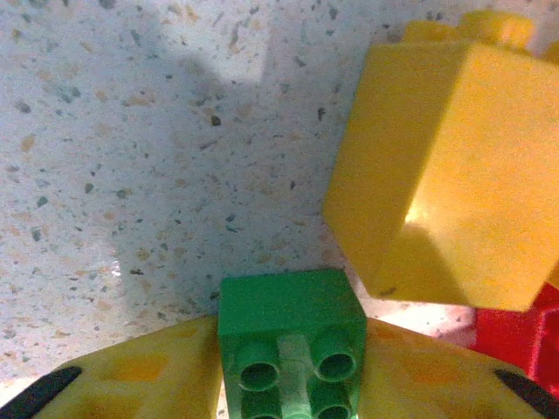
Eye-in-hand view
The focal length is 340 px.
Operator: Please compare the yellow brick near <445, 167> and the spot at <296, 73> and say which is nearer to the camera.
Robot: The yellow brick near <445, 167>.
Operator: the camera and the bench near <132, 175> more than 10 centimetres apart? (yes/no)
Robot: No.
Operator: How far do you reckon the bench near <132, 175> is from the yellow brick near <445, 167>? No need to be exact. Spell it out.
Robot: Six centimetres.
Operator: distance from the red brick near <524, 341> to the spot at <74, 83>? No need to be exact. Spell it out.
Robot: Eleven centimetres.
